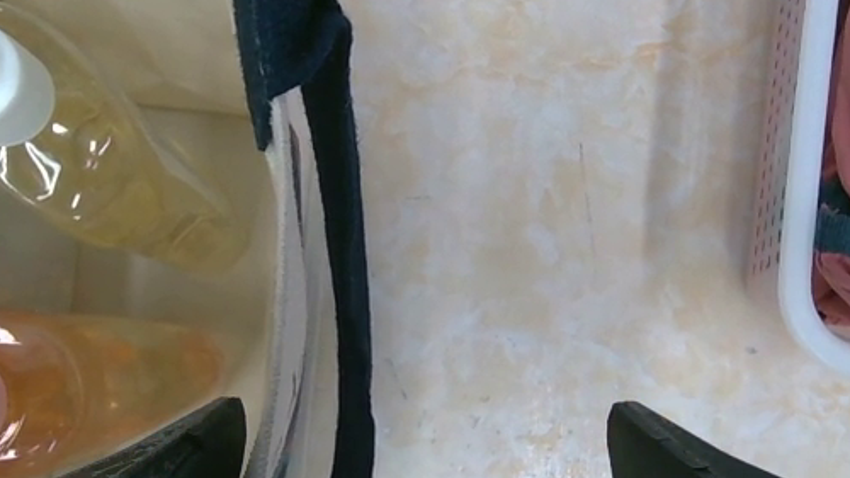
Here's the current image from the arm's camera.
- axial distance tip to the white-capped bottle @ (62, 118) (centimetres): 10
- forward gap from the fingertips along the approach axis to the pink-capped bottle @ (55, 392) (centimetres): 3
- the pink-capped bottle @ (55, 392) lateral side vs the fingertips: left
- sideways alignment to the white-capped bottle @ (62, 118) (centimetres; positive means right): -11
